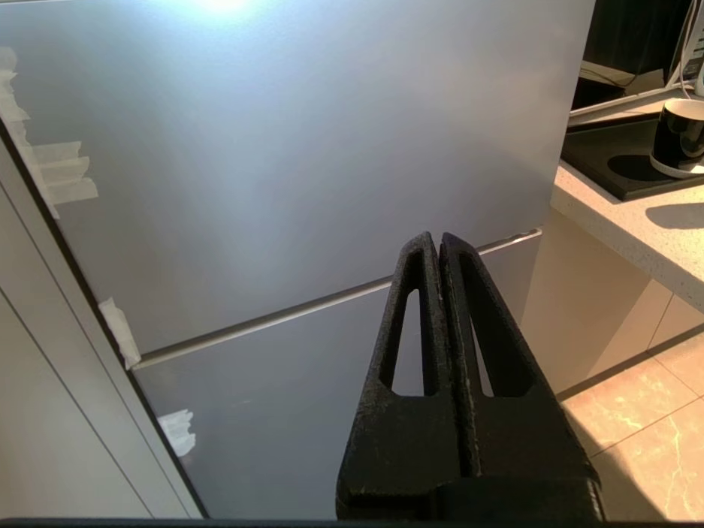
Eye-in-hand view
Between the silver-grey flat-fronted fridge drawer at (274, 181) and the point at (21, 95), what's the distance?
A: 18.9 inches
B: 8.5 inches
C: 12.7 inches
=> B: 8.5 inches
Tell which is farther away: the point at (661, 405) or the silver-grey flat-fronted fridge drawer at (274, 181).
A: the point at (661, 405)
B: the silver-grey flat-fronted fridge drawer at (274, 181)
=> A: the point at (661, 405)
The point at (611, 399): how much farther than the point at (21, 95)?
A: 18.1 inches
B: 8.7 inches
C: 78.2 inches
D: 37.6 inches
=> D: 37.6 inches
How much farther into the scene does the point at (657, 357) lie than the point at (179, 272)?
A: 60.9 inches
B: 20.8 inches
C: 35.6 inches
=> C: 35.6 inches
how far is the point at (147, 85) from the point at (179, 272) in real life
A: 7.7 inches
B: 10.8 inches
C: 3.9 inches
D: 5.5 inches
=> A: 7.7 inches
